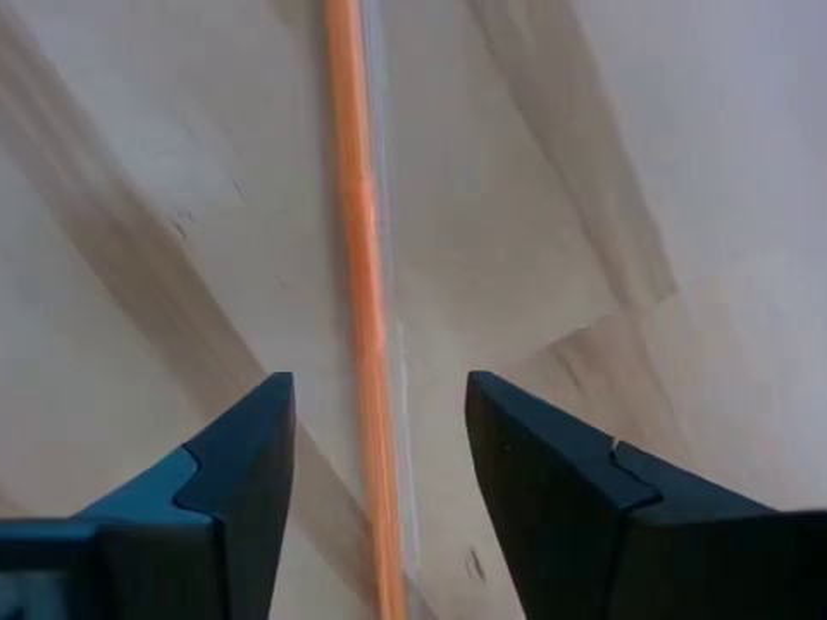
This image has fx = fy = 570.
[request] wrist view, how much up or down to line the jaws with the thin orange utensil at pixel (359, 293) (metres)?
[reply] 0.01 m up
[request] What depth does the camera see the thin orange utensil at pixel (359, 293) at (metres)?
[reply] 0.13 m
